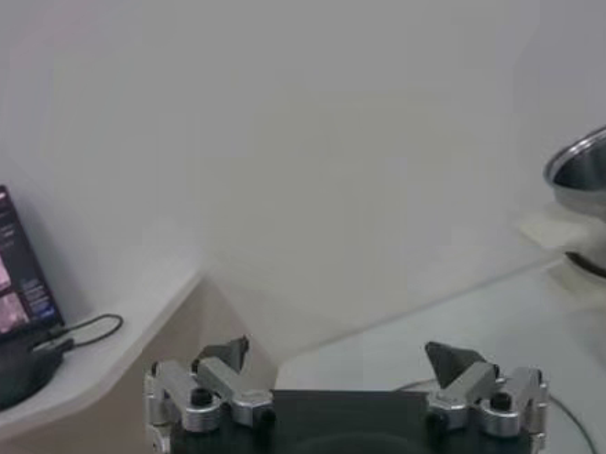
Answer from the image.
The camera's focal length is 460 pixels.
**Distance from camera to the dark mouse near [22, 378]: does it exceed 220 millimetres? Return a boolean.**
True

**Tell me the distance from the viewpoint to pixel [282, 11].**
648 millimetres

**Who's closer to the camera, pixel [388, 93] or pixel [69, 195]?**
Pixel [388, 93]

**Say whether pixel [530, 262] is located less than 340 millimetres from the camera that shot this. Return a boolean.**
False

